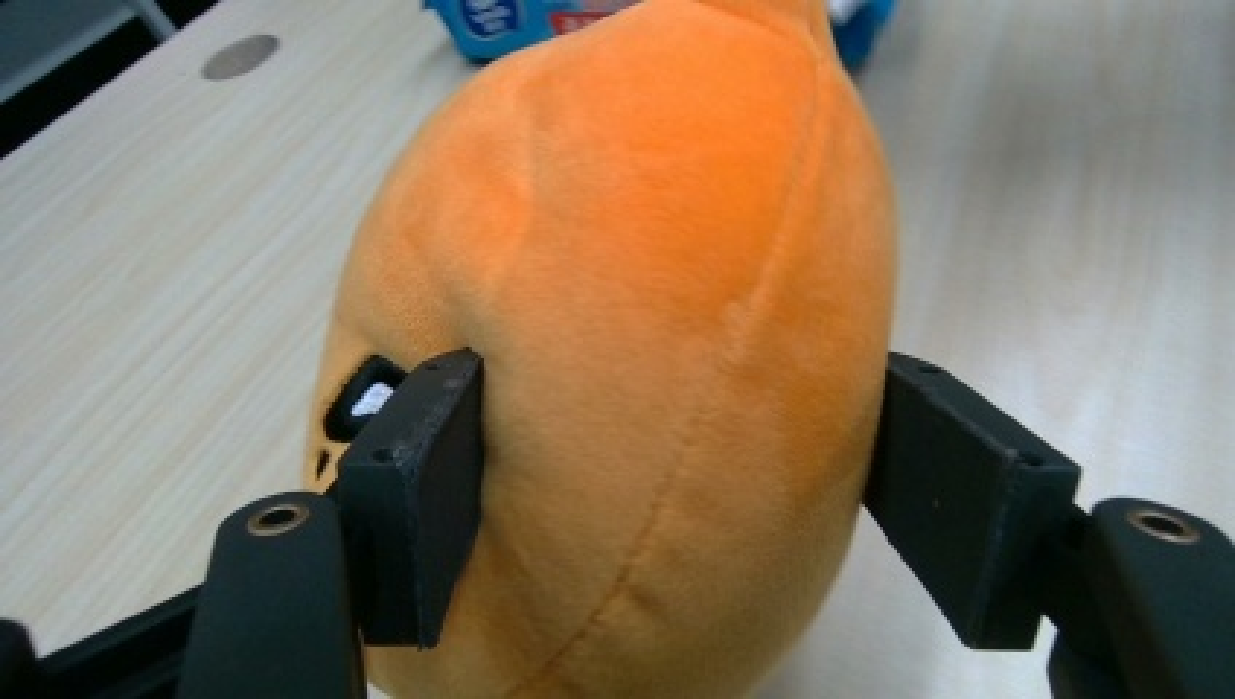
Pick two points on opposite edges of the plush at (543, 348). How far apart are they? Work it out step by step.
Actual size ≈ 9.0 cm
Opposite edges: (327, 348), (886, 348)
Apparent size = 886 - 327 = 559 px
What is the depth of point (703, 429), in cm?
7.6
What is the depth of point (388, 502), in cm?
6.4
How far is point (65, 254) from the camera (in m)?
0.30
